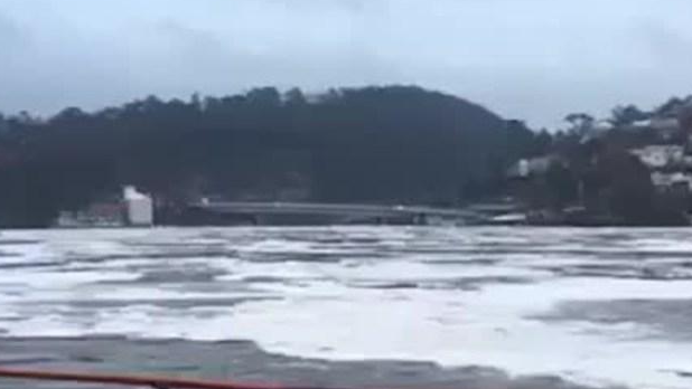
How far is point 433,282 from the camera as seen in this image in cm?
3298

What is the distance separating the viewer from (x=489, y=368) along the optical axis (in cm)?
1567

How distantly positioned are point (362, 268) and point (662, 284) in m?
11.6

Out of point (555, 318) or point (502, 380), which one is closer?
point (502, 380)

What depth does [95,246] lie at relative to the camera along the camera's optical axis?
68084 millimetres

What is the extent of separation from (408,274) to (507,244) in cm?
2874

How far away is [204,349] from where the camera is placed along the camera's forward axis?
18264mm

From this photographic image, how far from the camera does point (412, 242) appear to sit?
7207 cm

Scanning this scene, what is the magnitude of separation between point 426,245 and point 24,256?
17241 mm

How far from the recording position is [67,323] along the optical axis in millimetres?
23023

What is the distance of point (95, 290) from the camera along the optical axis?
3197 centimetres

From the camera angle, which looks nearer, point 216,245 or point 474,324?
point 474,324

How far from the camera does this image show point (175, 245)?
68.7 m

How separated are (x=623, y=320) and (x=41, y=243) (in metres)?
57.2

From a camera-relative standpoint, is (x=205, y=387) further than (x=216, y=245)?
No

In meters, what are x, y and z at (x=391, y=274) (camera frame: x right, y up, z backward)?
(1.02, -1.80, -37.12)

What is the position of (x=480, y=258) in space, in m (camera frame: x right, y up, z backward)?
(3.90, -1.86, -47.71)

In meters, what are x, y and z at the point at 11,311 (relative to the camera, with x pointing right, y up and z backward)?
(-5.28, -1.85, -26.16)

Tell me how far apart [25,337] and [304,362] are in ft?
18.5

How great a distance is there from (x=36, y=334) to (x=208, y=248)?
4132 centimetres

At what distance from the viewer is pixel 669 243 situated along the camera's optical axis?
61.3 meters

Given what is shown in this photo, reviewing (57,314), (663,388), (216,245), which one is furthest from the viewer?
(216,245)

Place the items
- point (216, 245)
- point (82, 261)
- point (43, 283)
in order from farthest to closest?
point (216, 245) → point (82, 261) → point (43, 283)
